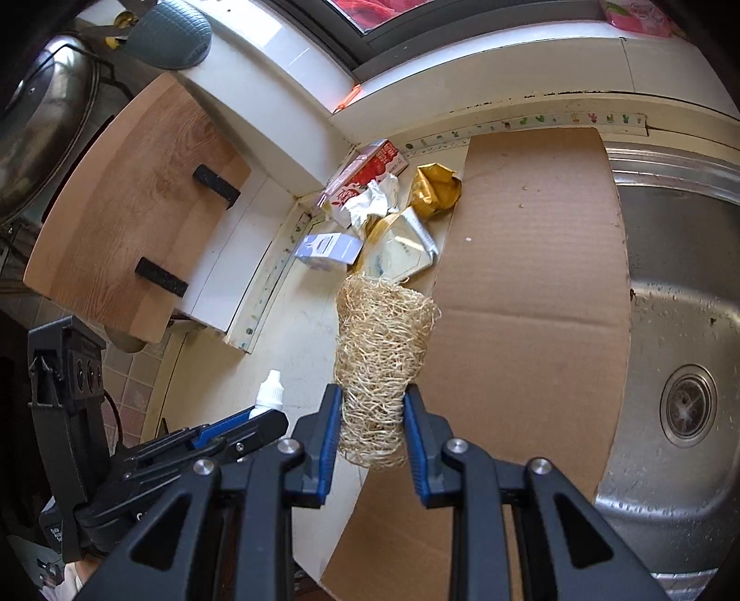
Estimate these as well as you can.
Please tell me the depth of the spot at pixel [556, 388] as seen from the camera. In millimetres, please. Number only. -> 145
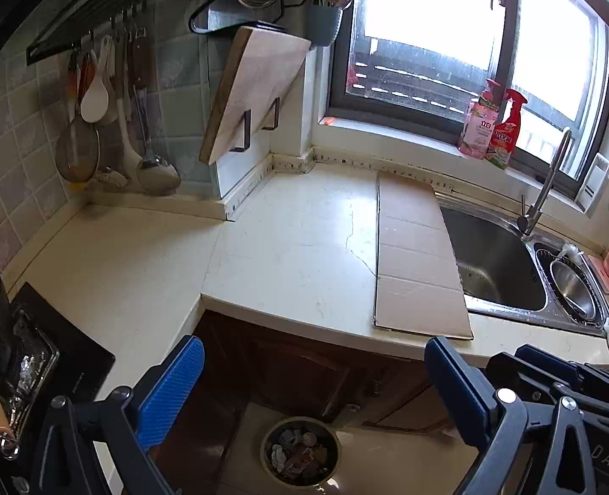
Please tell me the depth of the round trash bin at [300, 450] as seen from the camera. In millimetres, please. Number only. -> 683
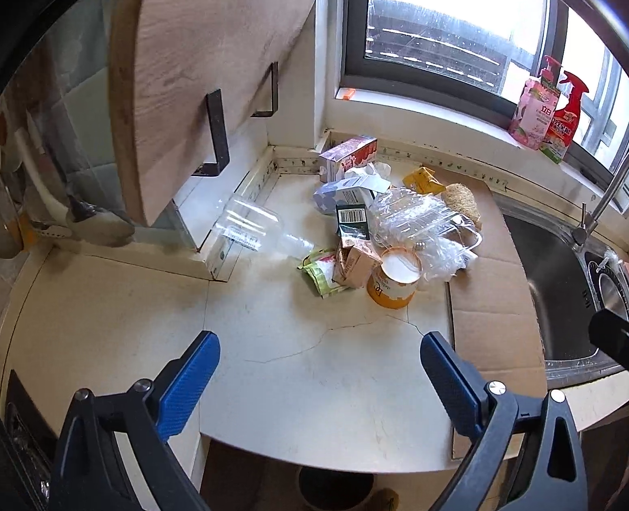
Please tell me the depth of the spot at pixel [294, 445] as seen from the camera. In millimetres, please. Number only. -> 188
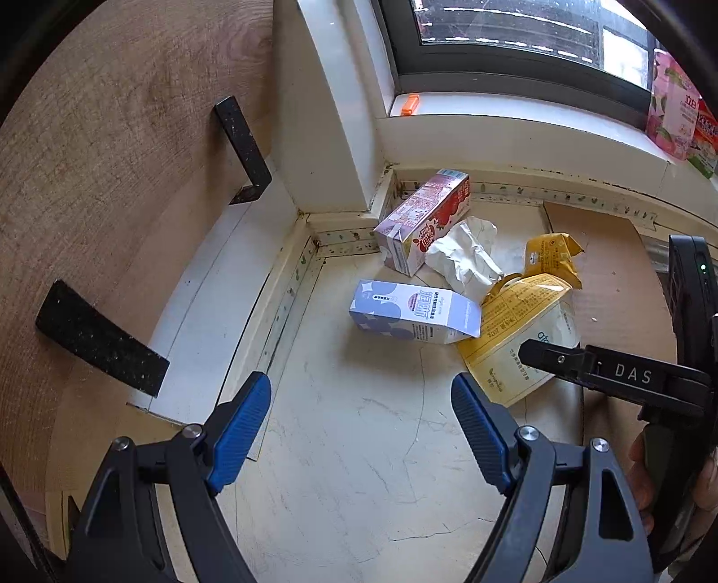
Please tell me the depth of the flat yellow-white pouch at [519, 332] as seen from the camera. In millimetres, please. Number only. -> 196
